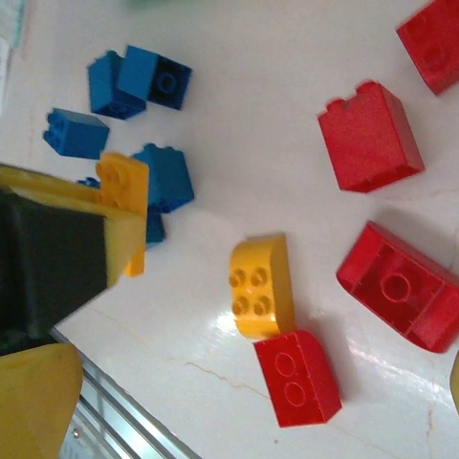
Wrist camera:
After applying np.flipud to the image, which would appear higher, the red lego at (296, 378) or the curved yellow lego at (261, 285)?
the red lego
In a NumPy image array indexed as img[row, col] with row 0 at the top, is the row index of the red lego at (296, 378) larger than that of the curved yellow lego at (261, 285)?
yes
